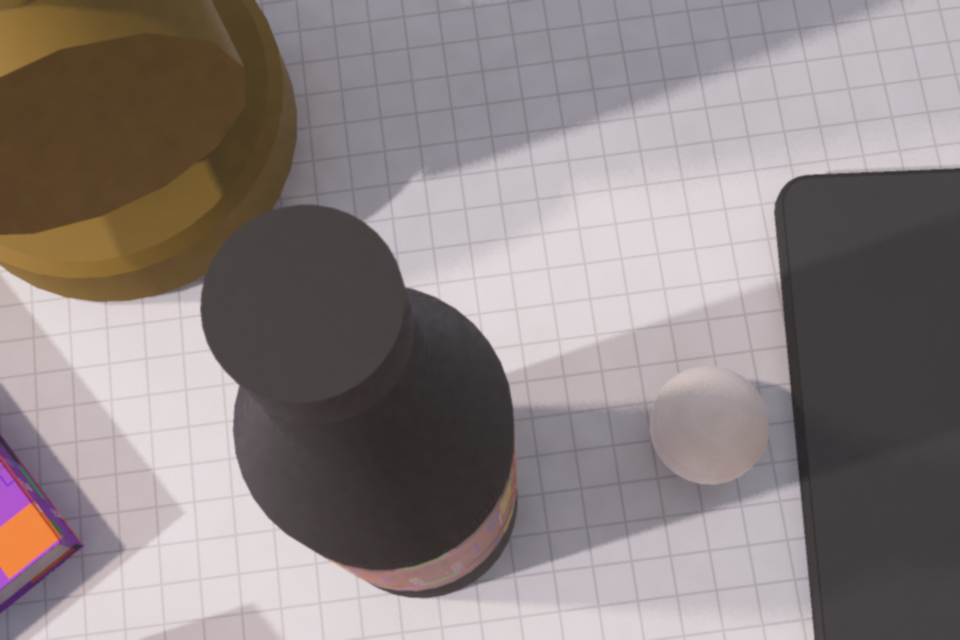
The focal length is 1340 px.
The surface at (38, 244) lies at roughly 40.7 centimeters from the camera.
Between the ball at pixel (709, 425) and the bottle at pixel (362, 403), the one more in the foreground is the bottle.
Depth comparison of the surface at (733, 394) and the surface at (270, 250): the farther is the surface at (733, 394).
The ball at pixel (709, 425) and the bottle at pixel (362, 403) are 20.2 centimeters apart.
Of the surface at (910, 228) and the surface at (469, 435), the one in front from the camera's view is the surface at (469, 435).
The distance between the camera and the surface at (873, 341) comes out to 41.8 centimeters.
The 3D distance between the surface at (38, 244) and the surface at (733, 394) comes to 21.3 centimeters.
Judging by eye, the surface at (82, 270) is 40.7 centimeters from the camera.
